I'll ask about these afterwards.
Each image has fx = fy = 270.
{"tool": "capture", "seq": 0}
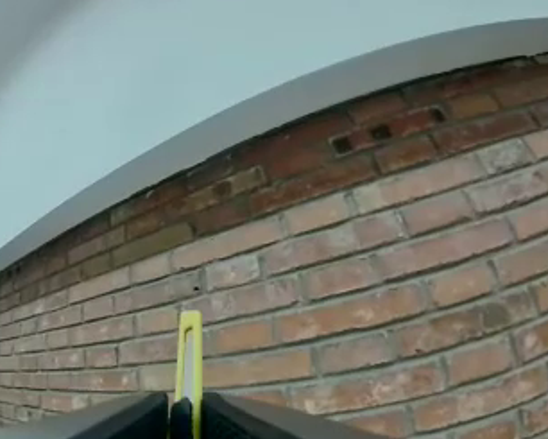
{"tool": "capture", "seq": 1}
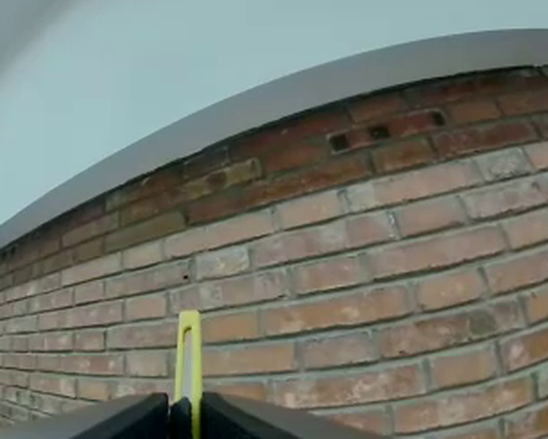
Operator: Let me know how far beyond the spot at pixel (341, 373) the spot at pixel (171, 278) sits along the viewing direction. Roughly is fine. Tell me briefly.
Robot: Looks like 5 inches.
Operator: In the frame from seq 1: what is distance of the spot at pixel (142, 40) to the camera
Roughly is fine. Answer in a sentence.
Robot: The depth is 22 inches.
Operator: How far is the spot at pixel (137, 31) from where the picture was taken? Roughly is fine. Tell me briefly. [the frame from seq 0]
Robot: About 25 inches from the camera.
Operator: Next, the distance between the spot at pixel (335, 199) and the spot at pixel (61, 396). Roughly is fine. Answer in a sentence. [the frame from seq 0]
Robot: I'd say 31 inches.
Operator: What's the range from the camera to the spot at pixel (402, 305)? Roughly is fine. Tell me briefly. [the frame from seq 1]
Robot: 16 inches from the camera.
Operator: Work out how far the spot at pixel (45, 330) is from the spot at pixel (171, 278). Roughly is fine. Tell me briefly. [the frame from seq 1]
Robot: Roughly 18 inches in a straight line.
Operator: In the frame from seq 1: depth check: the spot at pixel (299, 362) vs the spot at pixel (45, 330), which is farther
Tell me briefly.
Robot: Farther: the spot at pixel (45, 330)
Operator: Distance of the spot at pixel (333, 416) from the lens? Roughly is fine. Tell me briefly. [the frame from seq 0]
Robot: Maybe 14 inches.
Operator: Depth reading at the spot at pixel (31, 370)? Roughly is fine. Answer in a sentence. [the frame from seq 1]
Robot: It's roughly 19 inches from the lens.
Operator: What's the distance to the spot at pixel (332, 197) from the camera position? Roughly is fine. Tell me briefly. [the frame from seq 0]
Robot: 19 inches, roughly.
